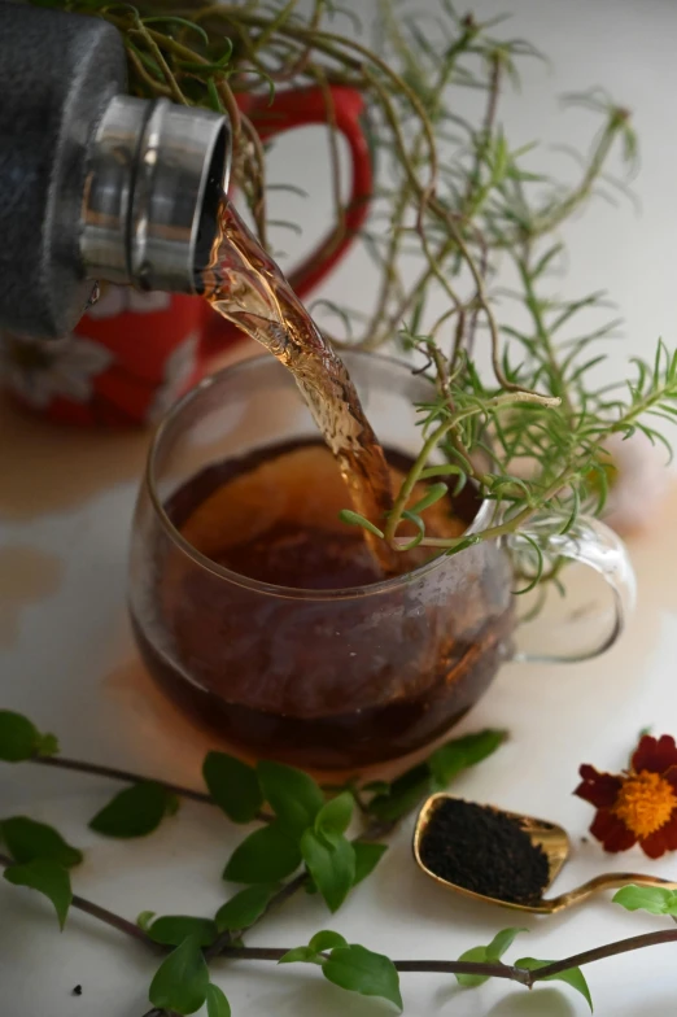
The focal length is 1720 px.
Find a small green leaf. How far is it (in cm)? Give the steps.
Location: (135, 811)
Edges: (91, 829), (175, 795)
Apparent span = √((175 - 91)² + (829 - 795)²) = 91 px
Real span ≈ 2.2 cm
Distance = focal length × real span / apparent span = 1720 × 2.2 / 91 = 41.6 cm
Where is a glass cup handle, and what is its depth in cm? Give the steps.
Location: (588, 554)
Edges: (560, 518), (606, 650)
Apparent span = √((606 - 560)² + (650 - 518)²) = 140 px
Real span ≈ 3.4 cm
Distance = focal length × real span / apparent span = 1720 × 3.4 / 140 = 41.8 cm
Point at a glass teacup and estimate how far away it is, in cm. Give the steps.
Location: (313, 631)
Edges: (145, 487), (585, 658)
Apparent span = √((585 - 145)² + (658 - 487)²) = 472 px
Real span ≈ 11.3 cm
Distance = focal length × real span / apparent span = 1720 × 11.3 / 472 = 41.2 cm
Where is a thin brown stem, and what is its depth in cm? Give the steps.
Location: (131, 780)
Edges: (35, 756), (271, 816)
Apparent span = √((271 - 35)² + (816 - 756)²) = 244 px
Real span ≈ 6.1 cm
Distance = focal length × real span / apparent span = 1720 × 6.1 / 244 = 43.0 cm
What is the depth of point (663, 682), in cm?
45.9
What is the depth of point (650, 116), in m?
0.624
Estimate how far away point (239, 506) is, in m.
0.461
